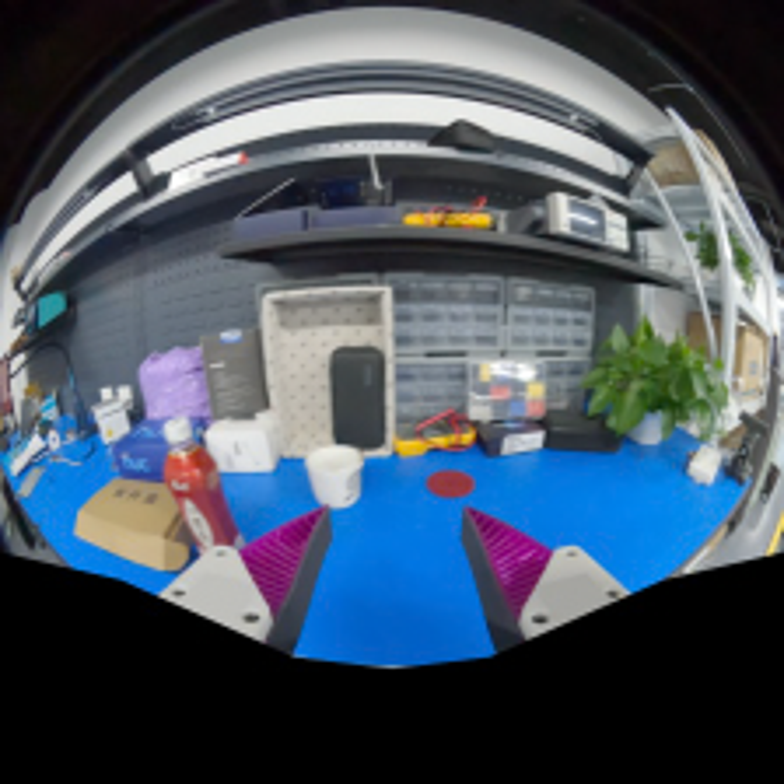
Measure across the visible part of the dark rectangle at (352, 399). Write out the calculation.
Real span ≈ 9.9 cm
Edge pixels: (334, 399), (383, 399)
Span in pixels = 383 − 334 = 49 px
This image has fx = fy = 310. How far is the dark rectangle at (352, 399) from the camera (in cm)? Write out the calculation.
Distance from the camera = focal length × real span ÷ span in pixels = 310 × 9.9 ÷ 49 = 62.6 cm
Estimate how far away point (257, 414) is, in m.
0.65
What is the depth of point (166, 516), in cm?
31.9
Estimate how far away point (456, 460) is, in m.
0.63
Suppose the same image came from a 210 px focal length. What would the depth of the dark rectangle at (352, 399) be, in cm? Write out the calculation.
Distance from the camera = focal length × real span ÷ span in pixels = 210 × 9.9 ÷ 49 = 42.4 cm
